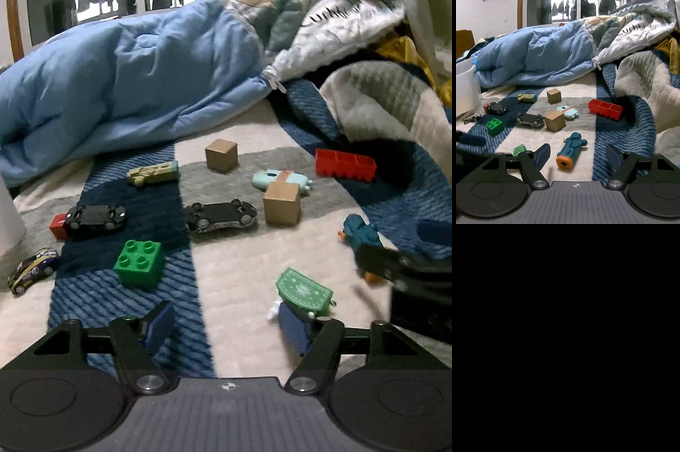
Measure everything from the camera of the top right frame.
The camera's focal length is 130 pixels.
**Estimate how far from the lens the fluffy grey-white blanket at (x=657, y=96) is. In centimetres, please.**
It's about 17.9 centimetres away.

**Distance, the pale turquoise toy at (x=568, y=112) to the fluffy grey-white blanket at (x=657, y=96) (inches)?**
Estimated: 7.0 inches.

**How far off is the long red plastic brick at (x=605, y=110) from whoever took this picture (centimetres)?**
That's 26.3 centimetres.

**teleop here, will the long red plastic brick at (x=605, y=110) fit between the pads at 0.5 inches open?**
No.

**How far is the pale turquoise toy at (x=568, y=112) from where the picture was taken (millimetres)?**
Close to 270 millimetres.

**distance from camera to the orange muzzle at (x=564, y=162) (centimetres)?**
Looks like 16.6 centimetres.

